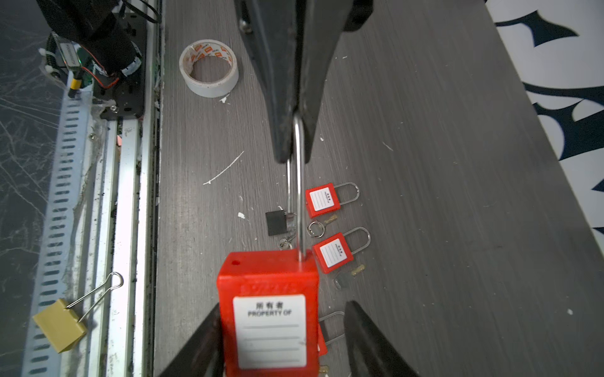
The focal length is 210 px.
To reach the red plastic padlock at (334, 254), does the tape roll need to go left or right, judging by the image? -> right
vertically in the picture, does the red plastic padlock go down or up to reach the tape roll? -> up
